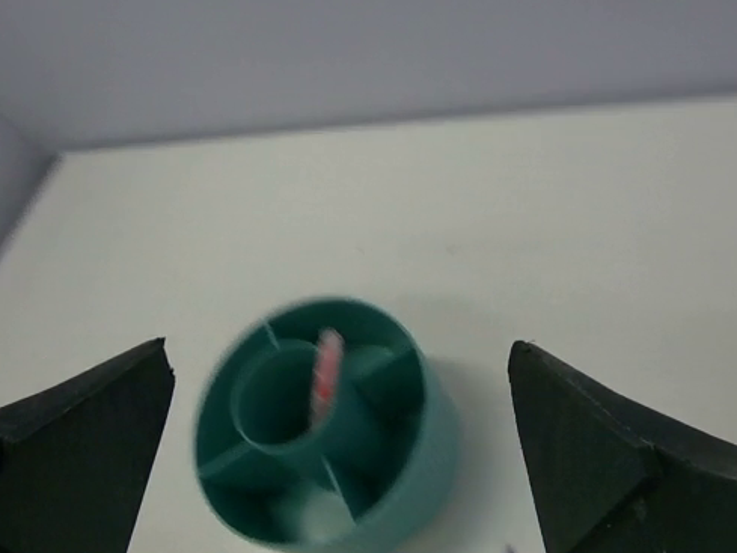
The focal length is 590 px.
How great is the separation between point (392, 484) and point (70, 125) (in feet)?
2.101

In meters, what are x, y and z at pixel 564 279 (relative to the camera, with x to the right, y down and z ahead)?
(0.140, 0.002, 0.425)

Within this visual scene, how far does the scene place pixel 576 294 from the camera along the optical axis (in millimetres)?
415

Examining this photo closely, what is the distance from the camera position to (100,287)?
2.011 feet

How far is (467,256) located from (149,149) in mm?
451

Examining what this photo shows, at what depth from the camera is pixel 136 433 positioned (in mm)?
125

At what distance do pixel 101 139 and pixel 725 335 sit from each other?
2.357 feet

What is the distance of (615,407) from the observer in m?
0.100

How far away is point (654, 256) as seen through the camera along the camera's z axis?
0.410 m

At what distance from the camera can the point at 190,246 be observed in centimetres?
59.4

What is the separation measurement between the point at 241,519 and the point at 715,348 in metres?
0.302

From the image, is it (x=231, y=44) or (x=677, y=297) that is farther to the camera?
(x=231, y=44)

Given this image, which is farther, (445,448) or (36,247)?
(36,247)

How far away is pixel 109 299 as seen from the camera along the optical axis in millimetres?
597

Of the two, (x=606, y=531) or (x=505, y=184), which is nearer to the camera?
(x=606, y=531)

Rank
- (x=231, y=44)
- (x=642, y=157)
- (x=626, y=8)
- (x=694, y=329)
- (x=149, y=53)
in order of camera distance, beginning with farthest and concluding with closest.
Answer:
(x=149, y=53)
(x=231, y=44)
(x=642, y=157)
(x=626, y=8)
(x=694, y=329)

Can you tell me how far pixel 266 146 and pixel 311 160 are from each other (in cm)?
7.0

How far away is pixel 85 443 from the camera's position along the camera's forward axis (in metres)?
0.102

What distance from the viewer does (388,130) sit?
0.579 metres

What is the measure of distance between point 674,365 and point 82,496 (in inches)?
14.06

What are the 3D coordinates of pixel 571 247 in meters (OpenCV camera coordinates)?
(0.150, -0.021, 0.437)

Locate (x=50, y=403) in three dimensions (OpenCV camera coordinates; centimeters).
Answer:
(-5.4, 2.2, 10.0)

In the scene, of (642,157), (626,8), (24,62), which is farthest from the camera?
(24,62)
